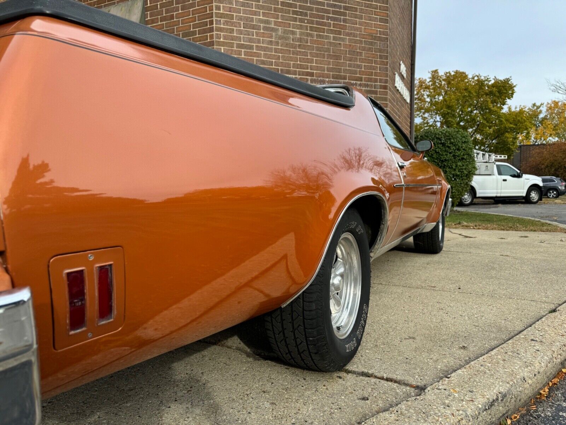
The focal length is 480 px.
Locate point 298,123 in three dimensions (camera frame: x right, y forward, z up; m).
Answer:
(0.06, 1.97, 0.36)

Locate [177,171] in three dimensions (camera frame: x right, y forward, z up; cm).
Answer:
(-30, 140, 12)

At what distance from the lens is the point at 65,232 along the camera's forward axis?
3.75ft

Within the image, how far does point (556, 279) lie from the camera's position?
13.6ft

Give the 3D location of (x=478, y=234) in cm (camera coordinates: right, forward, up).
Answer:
(307, 763, -35)

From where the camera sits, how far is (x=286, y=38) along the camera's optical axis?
6980mm

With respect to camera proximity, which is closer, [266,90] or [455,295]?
[266,90]

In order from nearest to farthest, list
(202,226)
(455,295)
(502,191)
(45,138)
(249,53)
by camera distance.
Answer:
(45,138) → (202,226) → (455,295) → (249,53) → (502,191)

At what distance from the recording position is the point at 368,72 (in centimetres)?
772

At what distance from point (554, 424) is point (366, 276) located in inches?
40.9

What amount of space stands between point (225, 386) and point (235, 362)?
279 mm

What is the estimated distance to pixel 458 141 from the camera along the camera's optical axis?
38.3 ft

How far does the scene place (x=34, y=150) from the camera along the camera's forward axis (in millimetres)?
1123

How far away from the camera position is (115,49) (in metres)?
1.34

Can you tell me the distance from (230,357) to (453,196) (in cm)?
1034

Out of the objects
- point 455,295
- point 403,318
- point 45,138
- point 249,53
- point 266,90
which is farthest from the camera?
point 249,53

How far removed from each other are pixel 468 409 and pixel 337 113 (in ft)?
4.74

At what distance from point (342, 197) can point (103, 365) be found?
1.21 metres

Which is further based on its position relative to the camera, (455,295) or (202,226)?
(455,295)

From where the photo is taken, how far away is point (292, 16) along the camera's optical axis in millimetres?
7008

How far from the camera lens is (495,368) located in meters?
2.24

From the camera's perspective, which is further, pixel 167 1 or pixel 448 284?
pixel 167 1

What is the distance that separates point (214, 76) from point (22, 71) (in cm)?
63
